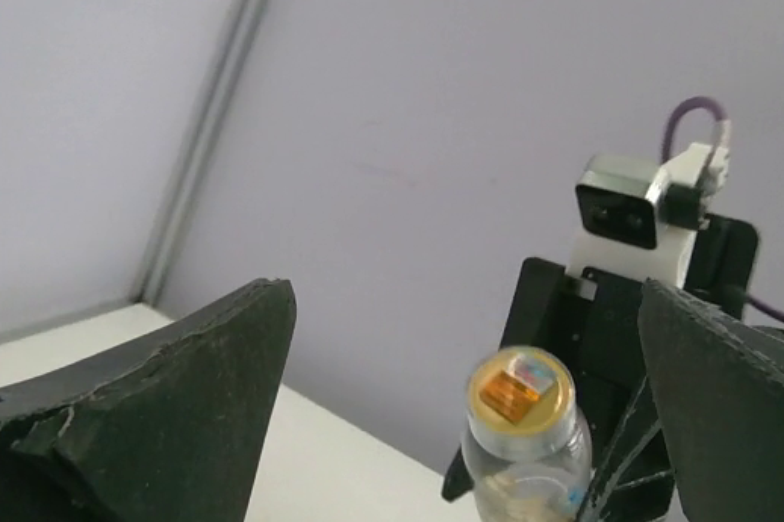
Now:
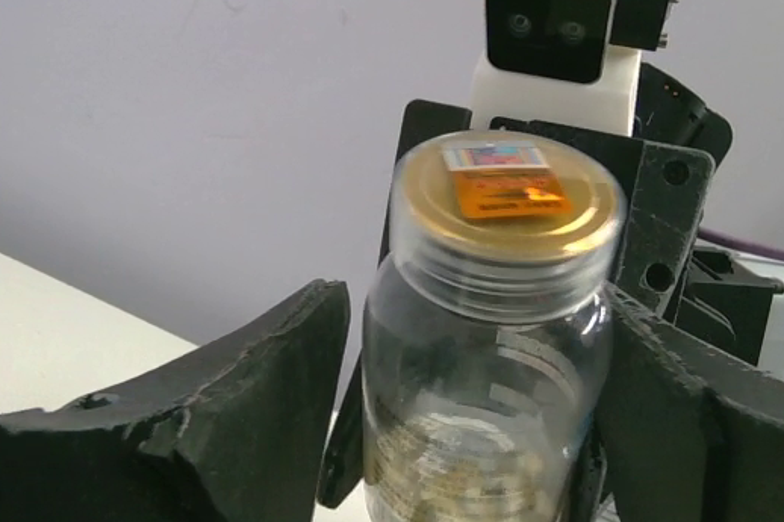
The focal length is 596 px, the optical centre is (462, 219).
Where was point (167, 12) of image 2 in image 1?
[368, 192]
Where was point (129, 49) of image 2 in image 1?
[344, 220]
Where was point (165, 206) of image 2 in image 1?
[370, 334]
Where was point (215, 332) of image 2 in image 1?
[409, 436]
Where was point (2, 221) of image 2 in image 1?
hidden
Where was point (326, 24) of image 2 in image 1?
[480, 187]
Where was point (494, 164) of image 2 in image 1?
moved
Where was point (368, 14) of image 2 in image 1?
[511, 175]
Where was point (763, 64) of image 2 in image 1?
out of view
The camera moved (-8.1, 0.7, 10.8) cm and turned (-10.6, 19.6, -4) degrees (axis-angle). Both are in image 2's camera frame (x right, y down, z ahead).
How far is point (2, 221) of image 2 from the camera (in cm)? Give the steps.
Match in image 1: hidden, so can't triangulate
Depth ≈ 55.4 cm
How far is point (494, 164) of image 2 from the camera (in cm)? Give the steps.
Match in image 1: it moved, so can't triangulate
Depth ≈ 10.8 cm
